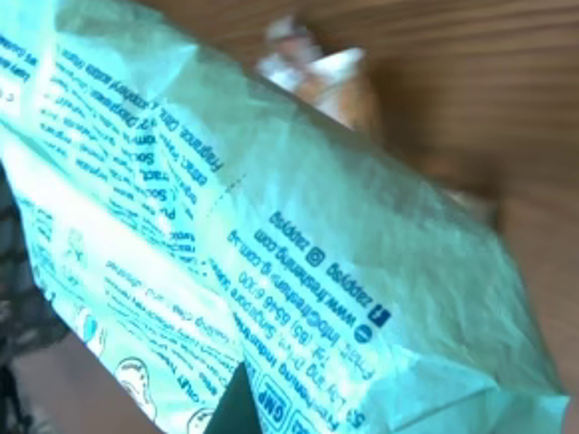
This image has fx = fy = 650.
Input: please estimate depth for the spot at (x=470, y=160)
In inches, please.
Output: 11.2 in
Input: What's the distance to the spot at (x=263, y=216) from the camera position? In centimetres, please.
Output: 7.9 cm
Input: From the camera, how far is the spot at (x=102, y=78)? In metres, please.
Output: 0.095 m
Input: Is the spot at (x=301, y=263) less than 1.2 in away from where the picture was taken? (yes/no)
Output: no
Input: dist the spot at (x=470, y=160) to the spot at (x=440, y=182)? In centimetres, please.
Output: 2.0 cm
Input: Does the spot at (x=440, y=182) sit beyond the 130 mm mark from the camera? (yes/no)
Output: yes
